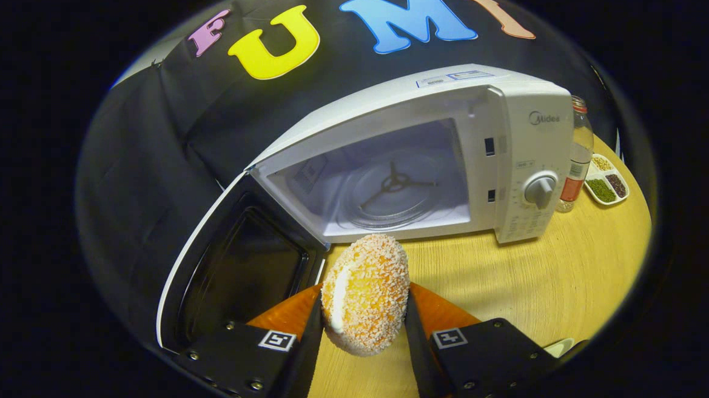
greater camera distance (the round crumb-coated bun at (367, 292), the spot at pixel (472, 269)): spot at pixel (472, 269)
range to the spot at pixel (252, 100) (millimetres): 535
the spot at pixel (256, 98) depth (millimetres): 528
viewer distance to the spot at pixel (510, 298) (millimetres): 159
